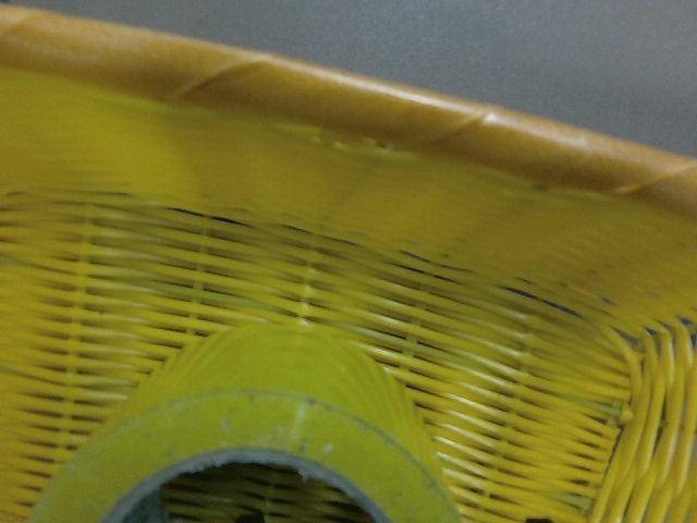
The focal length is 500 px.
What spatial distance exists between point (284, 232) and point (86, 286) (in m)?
0.062

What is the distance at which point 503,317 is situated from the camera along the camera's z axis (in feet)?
0.530

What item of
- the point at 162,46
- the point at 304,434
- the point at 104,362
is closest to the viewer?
the point at 162,46

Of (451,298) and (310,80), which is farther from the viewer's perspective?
(451,298)

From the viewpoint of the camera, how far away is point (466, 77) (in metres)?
0.163

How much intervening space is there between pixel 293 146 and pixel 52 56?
47 millimetres

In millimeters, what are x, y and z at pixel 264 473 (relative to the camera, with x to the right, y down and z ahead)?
(-28, 69, 163)

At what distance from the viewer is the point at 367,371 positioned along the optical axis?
5.85 inches

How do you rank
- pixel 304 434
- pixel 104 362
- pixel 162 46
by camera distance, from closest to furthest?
pixel 162 46, pixel 304 434, pixel 104 362

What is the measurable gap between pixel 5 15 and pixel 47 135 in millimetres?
32

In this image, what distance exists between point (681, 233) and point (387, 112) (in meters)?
0.071

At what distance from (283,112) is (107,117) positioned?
1.56 inches

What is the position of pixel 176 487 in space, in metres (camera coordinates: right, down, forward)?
(-0.055, 0.073, 0.161)

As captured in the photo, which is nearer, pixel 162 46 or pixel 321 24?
pixel 162 46

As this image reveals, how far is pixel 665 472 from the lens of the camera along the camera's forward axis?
0.512ft

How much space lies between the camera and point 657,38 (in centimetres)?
16.5

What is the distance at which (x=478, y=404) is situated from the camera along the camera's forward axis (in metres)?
0.165

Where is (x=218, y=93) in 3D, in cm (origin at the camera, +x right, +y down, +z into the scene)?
(-2.5, -3.1, 9.5)

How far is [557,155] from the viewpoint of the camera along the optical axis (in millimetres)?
98

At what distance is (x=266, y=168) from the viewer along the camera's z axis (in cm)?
11.9

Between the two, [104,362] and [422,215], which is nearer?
[422,215]

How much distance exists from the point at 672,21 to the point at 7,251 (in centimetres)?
22.3

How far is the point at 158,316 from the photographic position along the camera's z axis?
0.155 m
